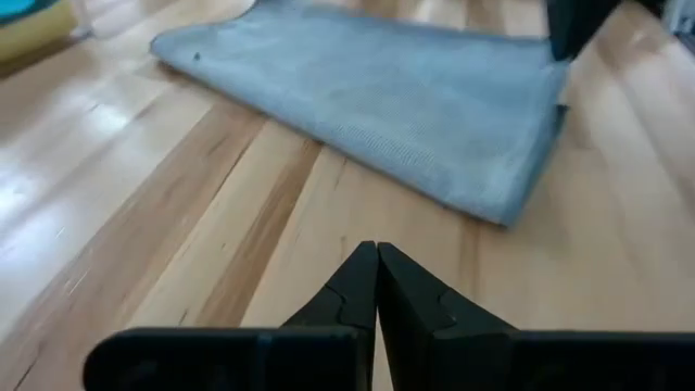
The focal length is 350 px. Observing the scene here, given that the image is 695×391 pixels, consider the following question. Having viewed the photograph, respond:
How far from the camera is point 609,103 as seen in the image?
0.288m

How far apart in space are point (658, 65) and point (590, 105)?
138 millimetres

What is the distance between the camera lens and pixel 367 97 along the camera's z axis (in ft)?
0.871

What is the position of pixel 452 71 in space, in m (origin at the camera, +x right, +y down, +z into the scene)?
(0.085, -0.106, 0.291)

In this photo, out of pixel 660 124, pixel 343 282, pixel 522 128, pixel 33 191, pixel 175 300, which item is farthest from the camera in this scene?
pixel 660 124

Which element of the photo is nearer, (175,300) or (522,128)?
(175,300)

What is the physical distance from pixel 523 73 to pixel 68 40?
1.285 ft

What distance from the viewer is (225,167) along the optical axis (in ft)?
0.688

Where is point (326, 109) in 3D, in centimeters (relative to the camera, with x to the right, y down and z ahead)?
(-1.7, -6.4, 25.1)

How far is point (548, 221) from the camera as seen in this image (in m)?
0.196

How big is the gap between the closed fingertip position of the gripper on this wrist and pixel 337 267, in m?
0.063

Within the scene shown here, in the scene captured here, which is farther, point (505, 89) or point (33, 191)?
point (505, 89)

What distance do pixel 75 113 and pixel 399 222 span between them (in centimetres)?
23.0

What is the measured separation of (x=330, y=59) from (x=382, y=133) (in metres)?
0.108

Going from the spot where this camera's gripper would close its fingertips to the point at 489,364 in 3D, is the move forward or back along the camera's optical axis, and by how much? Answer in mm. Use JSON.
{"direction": "back", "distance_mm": 69}

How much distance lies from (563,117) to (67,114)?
35.6cm

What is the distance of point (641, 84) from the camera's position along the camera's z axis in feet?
1.036

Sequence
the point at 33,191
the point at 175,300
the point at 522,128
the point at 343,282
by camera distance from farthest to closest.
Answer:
1. the point at 522,128
2. the point at 33,191
3. the point at 175,300
4. the point at 343,282

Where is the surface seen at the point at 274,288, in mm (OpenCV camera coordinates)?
(-34, 41, 159)

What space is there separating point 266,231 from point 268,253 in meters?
0.013

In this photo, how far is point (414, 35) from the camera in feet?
1.088

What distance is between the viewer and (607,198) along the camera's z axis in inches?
8.33

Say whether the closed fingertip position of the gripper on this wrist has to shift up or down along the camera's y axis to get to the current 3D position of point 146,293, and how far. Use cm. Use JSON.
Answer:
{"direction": "down", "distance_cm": 2.3}

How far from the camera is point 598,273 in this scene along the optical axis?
175 mm

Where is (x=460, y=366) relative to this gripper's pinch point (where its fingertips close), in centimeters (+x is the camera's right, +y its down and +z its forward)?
(0.5, 0.4, -6.2)

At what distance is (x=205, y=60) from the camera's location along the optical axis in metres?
0.279

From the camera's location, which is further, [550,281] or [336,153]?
[336,153]
